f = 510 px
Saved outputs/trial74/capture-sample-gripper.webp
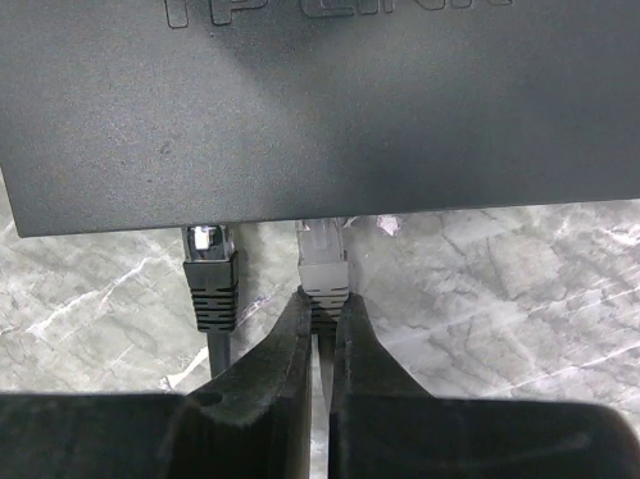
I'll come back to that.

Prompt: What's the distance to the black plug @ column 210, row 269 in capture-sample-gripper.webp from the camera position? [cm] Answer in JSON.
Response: {"estimate_cm": 14.0}

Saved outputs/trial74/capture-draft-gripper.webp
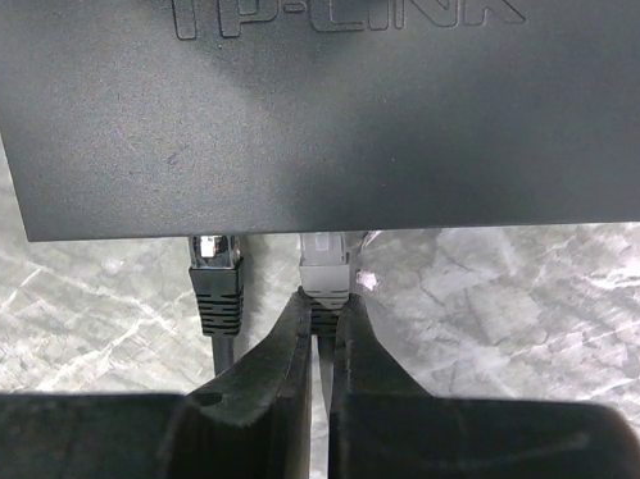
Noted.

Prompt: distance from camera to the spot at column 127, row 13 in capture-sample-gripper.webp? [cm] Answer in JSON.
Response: {"estimate_cm": 10.9}

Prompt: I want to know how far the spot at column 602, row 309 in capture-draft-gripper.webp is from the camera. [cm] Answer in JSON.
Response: {"estimate_cm": 14.7}

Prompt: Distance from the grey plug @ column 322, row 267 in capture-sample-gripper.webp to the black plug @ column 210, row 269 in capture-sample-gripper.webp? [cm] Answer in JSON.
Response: {"estimate_cm": 3.1}

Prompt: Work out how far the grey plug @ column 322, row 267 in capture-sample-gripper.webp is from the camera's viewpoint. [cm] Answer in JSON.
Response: {"estimate_cm": 13.6}

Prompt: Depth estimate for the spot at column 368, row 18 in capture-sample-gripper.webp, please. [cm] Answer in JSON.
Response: {"estimate_cm": 10.6}

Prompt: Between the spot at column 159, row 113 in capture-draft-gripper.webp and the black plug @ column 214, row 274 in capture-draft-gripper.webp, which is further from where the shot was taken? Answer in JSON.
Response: {"estimate": "black plug @ column 214, row 274 in capture-draft-gripper.webp"}

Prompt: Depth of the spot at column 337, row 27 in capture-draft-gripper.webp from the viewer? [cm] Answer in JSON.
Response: {"estimate_cm": 10.6}

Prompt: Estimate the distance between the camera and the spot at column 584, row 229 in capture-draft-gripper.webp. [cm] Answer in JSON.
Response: {"estimate_cm": 14.0}

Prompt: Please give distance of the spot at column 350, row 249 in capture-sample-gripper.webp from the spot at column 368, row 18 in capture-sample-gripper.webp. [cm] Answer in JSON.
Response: {"estimate_cm": 6.5}

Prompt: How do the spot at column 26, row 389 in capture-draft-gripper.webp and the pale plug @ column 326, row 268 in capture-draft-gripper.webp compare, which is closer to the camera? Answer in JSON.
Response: {"estimate": "pale plug @ column 326, row 268 in capture-draft-gripper.webp"}

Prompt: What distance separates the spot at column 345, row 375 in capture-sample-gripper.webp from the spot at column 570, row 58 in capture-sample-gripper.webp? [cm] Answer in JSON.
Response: {"estimate_cm": 8.2}

